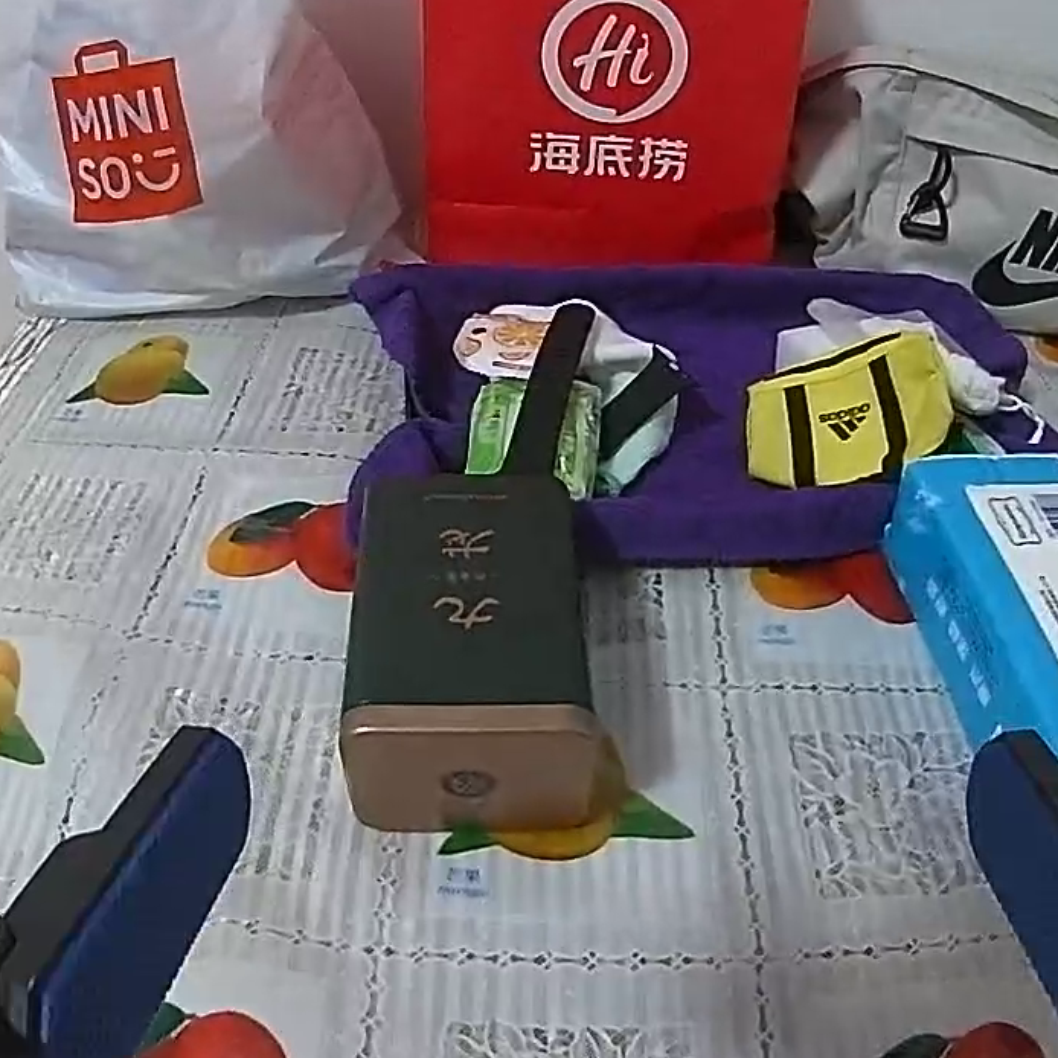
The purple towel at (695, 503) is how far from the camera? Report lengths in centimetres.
39.5 cm.
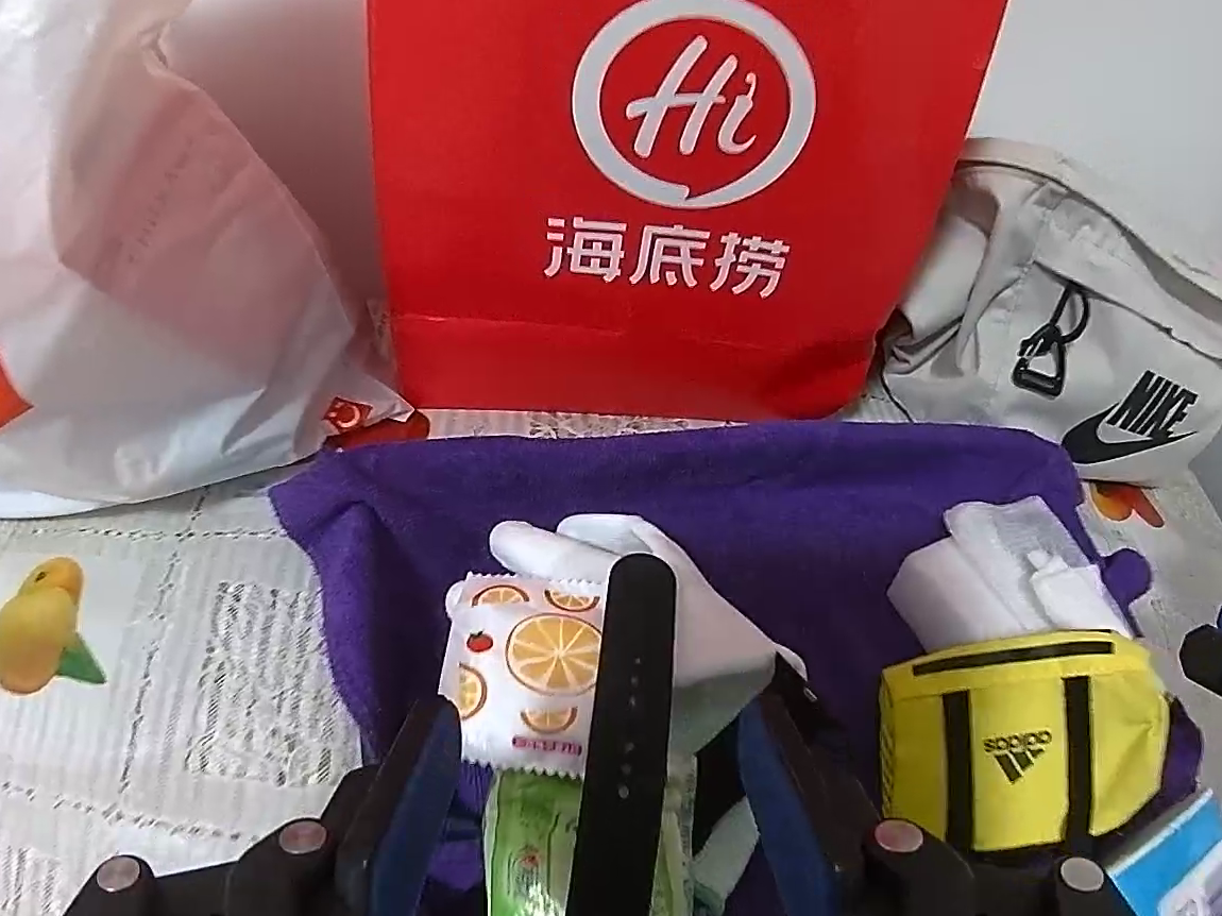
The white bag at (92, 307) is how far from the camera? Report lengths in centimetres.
13.9 cm.
